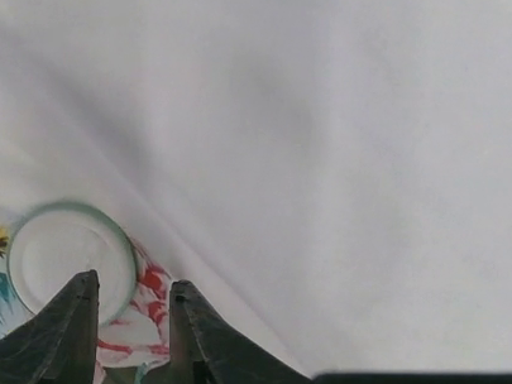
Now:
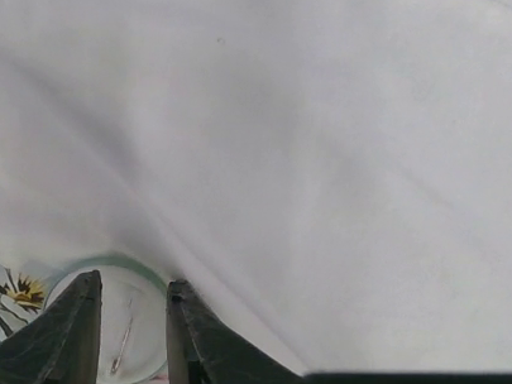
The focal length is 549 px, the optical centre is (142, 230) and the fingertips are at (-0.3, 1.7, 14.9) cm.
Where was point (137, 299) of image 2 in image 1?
[97, 244]
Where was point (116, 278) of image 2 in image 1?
[77, 224]
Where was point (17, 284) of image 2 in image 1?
out of view
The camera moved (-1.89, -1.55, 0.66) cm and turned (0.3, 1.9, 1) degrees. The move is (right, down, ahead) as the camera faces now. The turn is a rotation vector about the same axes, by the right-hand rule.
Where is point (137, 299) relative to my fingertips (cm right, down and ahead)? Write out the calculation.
Same point in image 1: (97, 244)
Lens distortion: small
With the camera's turn undone = (97, 244) rotated by (-0.3, -1.9, -1) degrees = (79, 248)
Shift in x = 79 − 137 = -58 px
Pixels from centre = 79 − 142 = -63 px
Depth = (focal length × move right − pixels from centre × move ahead) ÷ shift = (549 × (-1.89) − (-63) × 0.66) ÷ (-58) = (-1037.61 − (-41.58)) ÷ (-58) = -996.03 ÷ (-58) = 17.2 cm
Right of the camera = (x − centre x) × depth ÷ focal length = (137 − 142) × 17.2 ÷ 549 = -0.2 cm
Down from the camera = (y − centre y) × depth ÷ focal length = (299 − 230) × 17.2 ÷ 549 = 2.2 cm
From the fingertips = (right, down, depth) − fingertips = (-0.2, 2.2, 17.2) − (-0.3, 1.7, 14.9) = (0.1, 0.5, 2.3) cm
Between the fingers? no
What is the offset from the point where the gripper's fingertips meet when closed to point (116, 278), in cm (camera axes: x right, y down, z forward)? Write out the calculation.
Same point in image 1: (77, 224)
Lens distortion: small
With the camera's turn undone = (77, 224) rotated by (-0.3, -1.9, -1) degrees = (58, 228)
Shift in x = 58 − 116 = -58 px
Pixels from centre = 58 − 142 = -84 px
Depth = (focal length × move right − pixels from centre × move ahead) ÷ shift = (549 × (-1.89) − (-84) × 0.66) ÷ (-58) = (-1037.61 − (-55.44)) ÷ (-58) = -982.17 ÷ (-58) = 16.9 cm
Right of the camera = (x − centre x) × depth ÷ focal length = (116 − 142) × 16.9 ÷ 549 = -0.8 cm
Down from the camera = (y − centre y) × depth ÷ focal length = (278 − 230) × 16.9 ÷ 549 = 1.5 cm
From the fingertips = (right, down, depth) − fingertips = (-0.8, 1.5, 16.9) − (-0.3, 1.7, 14.9) = (-0.5, -0.2, 2.0) cm
Between the fingers? maybe
